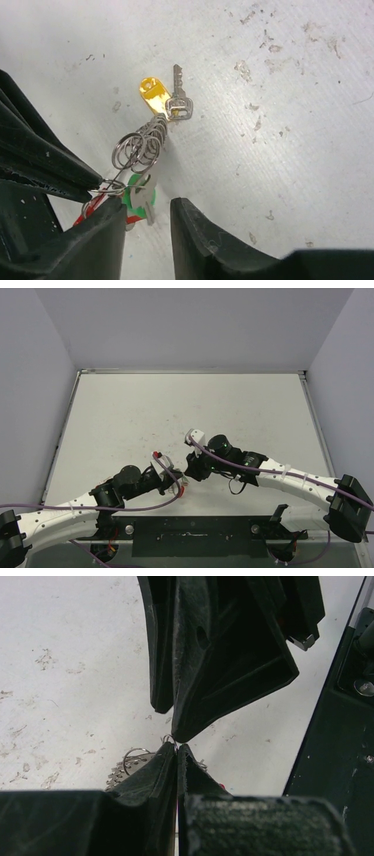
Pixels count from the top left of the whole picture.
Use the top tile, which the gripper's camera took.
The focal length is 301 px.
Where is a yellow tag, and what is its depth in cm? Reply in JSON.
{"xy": [156, 93], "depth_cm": 28.5}
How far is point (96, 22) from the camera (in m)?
0.31
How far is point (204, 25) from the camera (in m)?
0.28
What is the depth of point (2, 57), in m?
0.33
